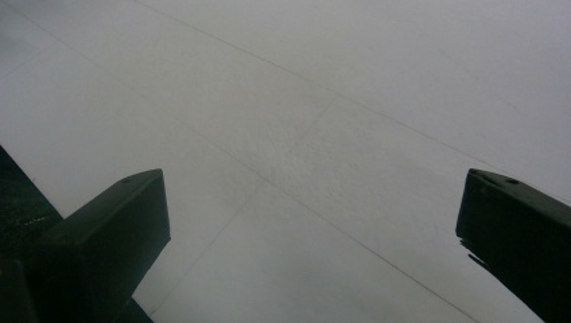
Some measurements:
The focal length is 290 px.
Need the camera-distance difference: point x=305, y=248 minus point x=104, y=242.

Roughly 120 mm farther from the camera.

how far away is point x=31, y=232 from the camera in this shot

It's 196 mm away.

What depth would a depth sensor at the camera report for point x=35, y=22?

About 347 mm.

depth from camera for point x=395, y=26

267 mm, roughly.

